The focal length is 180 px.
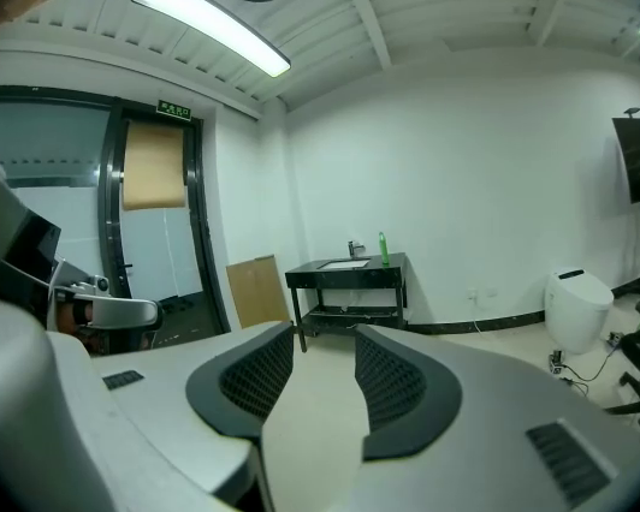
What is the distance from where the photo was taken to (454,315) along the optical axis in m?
1.407

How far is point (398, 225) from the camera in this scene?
5.000ft

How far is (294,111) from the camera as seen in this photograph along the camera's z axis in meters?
1.795

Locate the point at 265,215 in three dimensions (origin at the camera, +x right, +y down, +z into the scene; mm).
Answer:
(-625, -450, 1985)

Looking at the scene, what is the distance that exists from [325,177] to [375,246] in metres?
0.888

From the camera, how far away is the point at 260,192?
76.25 inches

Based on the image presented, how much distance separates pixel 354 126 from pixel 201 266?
6.728 feet

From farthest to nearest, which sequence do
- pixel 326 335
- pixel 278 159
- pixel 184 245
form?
pixel 326 335 > pixel 278 159 > pixel 184 245

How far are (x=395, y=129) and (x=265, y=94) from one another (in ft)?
5.175

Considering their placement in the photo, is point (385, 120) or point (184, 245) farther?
point (184, 245)

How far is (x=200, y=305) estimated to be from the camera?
160.2cm

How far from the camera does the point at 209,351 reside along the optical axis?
70mm

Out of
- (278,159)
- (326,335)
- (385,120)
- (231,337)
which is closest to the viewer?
(231,337)

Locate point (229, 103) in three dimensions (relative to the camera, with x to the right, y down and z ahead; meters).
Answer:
(-1.015, -1.621, 1.465)

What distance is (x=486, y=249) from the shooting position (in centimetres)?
118.3

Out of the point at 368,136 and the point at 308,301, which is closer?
the point at 368,136

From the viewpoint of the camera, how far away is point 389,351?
0.078m

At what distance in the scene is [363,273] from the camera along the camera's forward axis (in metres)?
1.250

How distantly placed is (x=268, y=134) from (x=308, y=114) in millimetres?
517

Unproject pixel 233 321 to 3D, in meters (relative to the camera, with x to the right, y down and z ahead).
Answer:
(-0.856, 0.666, 1.705)

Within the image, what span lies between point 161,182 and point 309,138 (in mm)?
1574

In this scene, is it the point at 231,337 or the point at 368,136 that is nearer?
the point at 231,337

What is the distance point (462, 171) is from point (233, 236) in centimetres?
211.1
